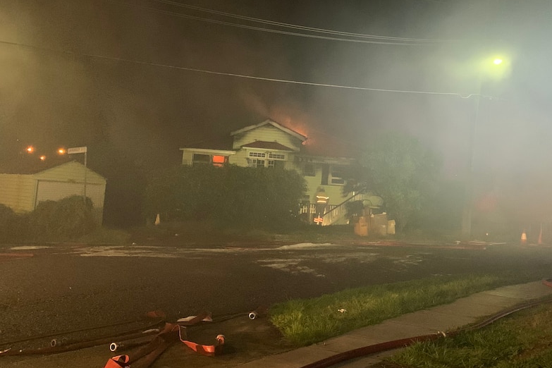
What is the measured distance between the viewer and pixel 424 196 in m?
22.8

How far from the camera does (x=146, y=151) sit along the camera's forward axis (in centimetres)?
2786

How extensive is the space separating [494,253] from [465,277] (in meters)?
6.65

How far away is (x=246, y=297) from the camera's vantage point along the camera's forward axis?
8.21 metres

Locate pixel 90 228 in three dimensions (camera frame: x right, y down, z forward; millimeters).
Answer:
(-6183, 1469, 17417)

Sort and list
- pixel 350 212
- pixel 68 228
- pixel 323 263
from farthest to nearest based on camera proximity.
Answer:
1. pixel 350 212
2. pixel 68 228
3. pixel 323 263

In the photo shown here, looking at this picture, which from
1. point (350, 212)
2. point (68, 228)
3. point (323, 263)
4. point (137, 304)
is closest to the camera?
point (137, 304)

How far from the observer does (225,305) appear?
759 centimetres

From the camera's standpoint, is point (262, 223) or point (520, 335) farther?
point (262, 223)

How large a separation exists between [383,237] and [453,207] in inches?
237

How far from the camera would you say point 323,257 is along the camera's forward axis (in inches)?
513

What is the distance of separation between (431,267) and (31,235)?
1216cm

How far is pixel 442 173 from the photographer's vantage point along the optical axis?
24.6 m

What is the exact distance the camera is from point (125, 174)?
24759mm

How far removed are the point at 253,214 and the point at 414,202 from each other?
690 centimetres

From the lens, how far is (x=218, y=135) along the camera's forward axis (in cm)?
2978

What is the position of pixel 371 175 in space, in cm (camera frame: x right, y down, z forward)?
(419, -39, 2294)

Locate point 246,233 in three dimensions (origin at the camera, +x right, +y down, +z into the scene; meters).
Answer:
(-1.06, 1.78, 18.78)

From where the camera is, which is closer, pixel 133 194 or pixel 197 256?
pixel 197 256

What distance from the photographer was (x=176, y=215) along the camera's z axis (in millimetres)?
20550

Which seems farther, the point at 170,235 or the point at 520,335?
the point at 170,235

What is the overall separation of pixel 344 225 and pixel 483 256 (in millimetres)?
8191

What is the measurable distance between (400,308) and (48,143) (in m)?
27.5
